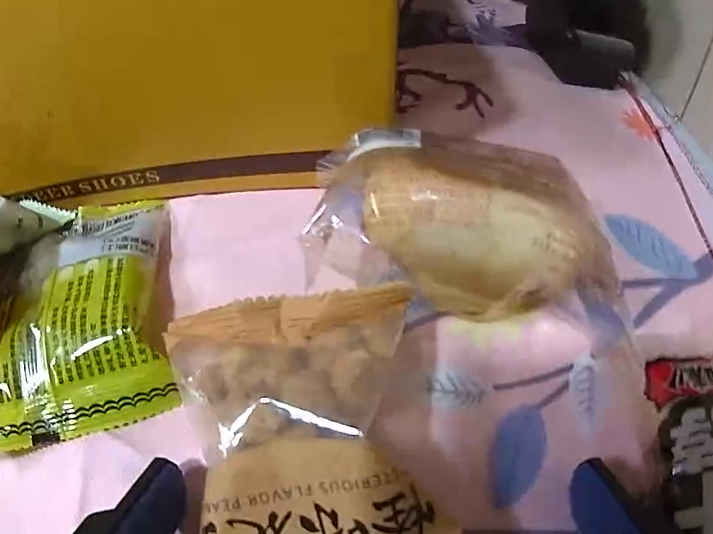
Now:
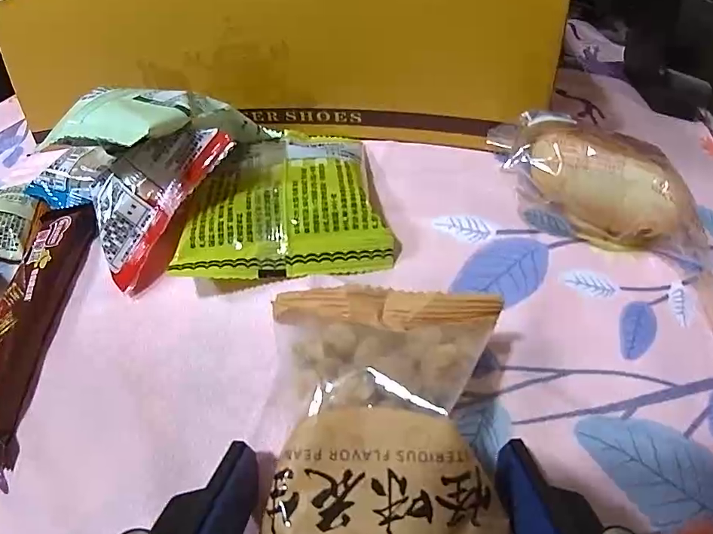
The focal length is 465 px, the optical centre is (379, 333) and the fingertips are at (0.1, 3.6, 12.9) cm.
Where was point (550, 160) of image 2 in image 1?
[383, 210]
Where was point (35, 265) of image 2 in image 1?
out of view
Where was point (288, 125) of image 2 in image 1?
[84, 198]
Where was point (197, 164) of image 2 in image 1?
out of view
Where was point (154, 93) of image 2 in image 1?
out of view
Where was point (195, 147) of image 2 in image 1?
out of view
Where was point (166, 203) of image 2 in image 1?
out of view
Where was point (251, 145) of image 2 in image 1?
[33, 246]
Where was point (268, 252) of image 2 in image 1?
[37, 412]
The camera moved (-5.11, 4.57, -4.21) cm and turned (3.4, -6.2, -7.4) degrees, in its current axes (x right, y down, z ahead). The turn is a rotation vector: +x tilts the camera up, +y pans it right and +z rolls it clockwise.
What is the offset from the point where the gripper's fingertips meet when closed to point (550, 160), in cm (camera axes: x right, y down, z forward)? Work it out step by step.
Match in image 1: (383, 210)
Lens distortion: too large to triangulate
Depth by eye ~ 16.0 cm
Right of the camera ~ 6.5 cm
Down from the camera ~ -6.6 cm
Offset = (right, down, depth) - fingertips = (6.5, -6.6, 16.0) - (0.1, 3.6, 12.9) = (6.4, -10.2, 3.1) cm
Would closing now pinch that exact spot? no
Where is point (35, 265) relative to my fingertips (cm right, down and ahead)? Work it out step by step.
Match in image 1: out of view, so can't triangulate
Depth by eye ~ 15.4 cm
Right of the camera ~ -14.5 cm
Down from the camera ~ -2.9 cm
Offset = (right, down, depth) - fingertips = (-14.5, -2.9, 15.4) - (0.1, 3.6, 12.9) = (-14.6, -6.5, 2.5) cm
Would closing now pinch that exact spot? no
